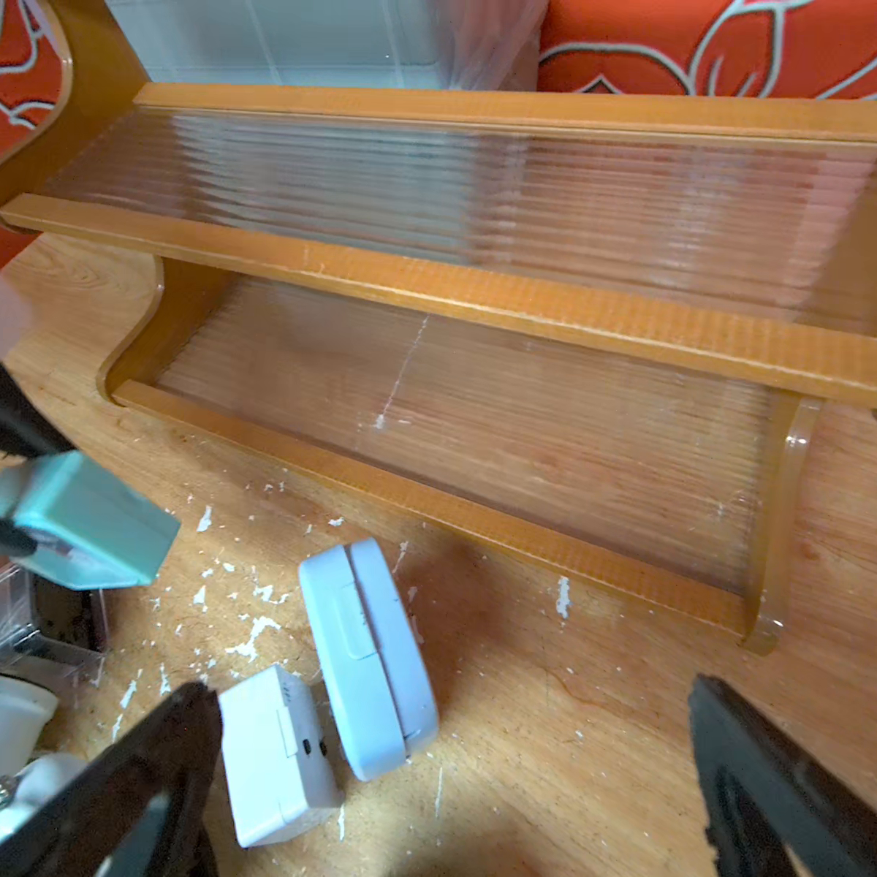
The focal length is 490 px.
### How far is the teal cube alarm clock near (101,534) from me, looking through this camera?
Options: 14 cm | 21 cm
21 cm

### How much left-right adjustment before the fingers are lined up with the teal cube alarm clock near (101,534)?
Options: 15 cm to the right | 15 cm to the left
15 cm to the left

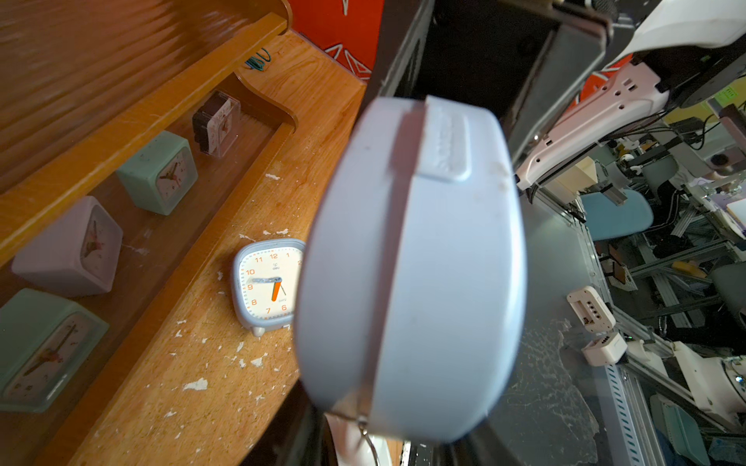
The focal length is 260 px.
### How far is the clock near (268,263) from me, looking through this camera?
Options: 30 cm | 18 cm
30 cm

### How much left-right adjustment before the fingers are lined up with the clock near (268,263)?
Options: 13 cm to the right | 13 cm to the left
13 cm to the left

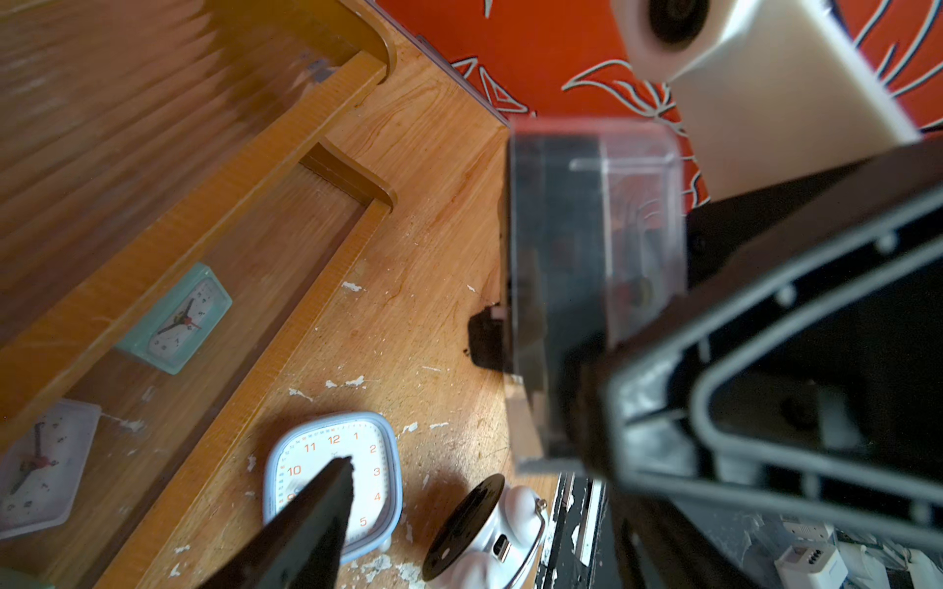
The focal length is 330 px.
### How far is the light-blue clock near (165,338) from me, looking through this camera?
Options: 20 cm | 11 cm
20 cm

### How much left-right adjustment before the fingers are lined up with the light-blue clock near (165,338)?
Options: 19 cm to the right | 19 cm to the left
19 cm to the left

